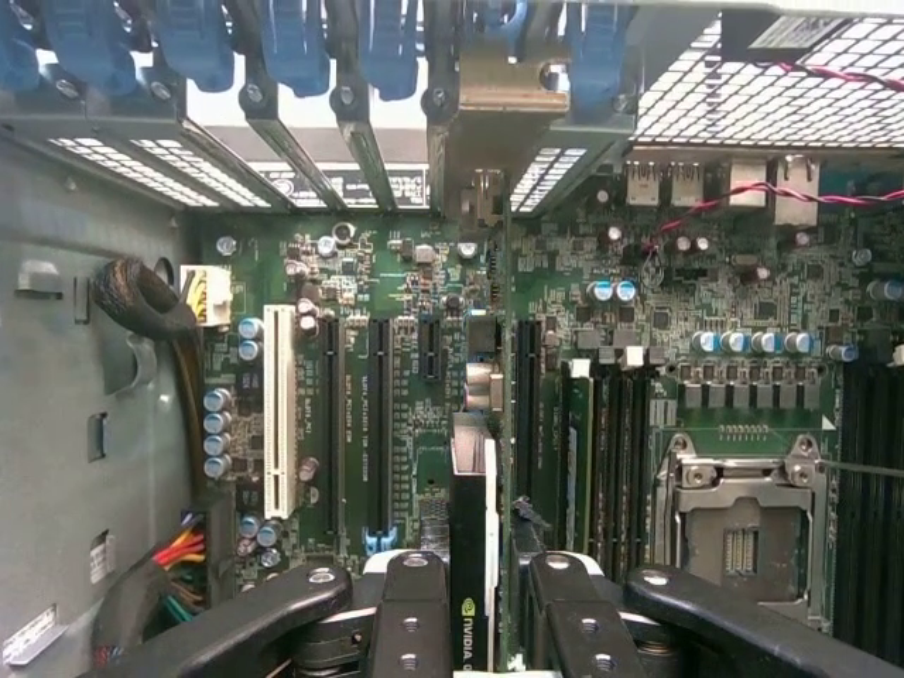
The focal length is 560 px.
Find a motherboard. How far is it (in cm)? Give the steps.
Pixel: (654, 373)
Edges: (205, 366), (849, 412)
Size in the image = sqrt((849 - 205)^2 + (412 - 366)^2) = 646 px
Actual size: about 27.8 cm
Distance = focal length * actual size / size in the image = 560 * 27.8 / 646 = 24.1 cm
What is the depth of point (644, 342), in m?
0.24
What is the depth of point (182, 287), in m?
0.20
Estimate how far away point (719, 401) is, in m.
0.23
